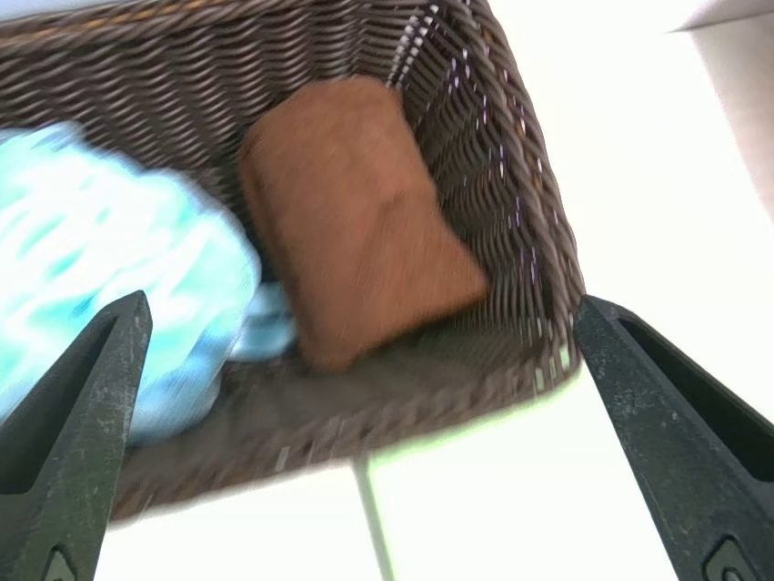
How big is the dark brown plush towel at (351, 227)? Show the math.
Physical size ≈ 13.1 cm
Opposite edges: (290, 99), (402, 333)
Size in the image = √((402 − 290)² + (333 − 99)²) = 259 px
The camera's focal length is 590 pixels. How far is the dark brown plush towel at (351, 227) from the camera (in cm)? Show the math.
Depth = focal length × physical size / size in the image = 590 × 13.1 / 259 = 29.8 cm
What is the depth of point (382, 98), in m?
0.293
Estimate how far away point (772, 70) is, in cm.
37.1
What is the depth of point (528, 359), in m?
0.231
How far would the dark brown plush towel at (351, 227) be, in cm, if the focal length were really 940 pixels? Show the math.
Depth = focal length × physical size / size in the image = 940 × 13.1 / 259 = 47.5 cm
